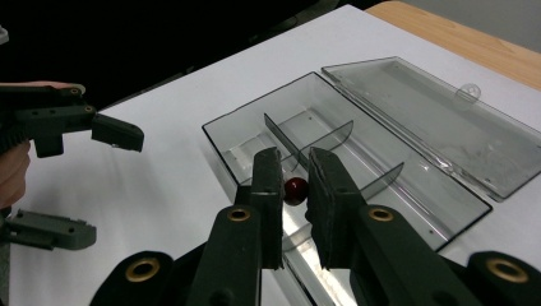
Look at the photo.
depth at point (170, 218): 24.2 cm
Euclidean distance point (181, 82) to point (79, 128): 17.2 cm
point (471, 165) camera distance: 19.2 cm
closest between point (54, 123) and point (181, 82): point (54, 123)
direct distance point (471, 165)–point (170, 218): 23.8 cm
point (78, 228) vs point (79, 128) closest: point (78, 228)
